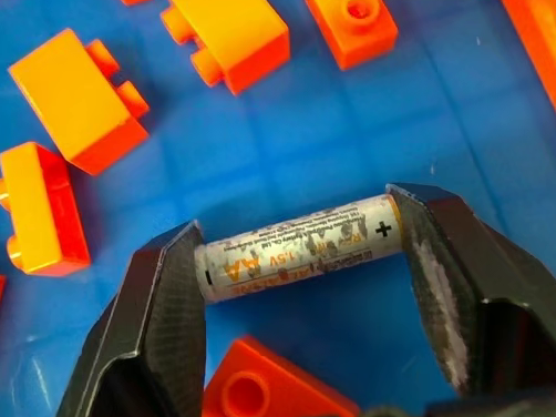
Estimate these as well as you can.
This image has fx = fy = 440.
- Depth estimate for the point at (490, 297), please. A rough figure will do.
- 6 cm
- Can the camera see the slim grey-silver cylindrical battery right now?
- Yep
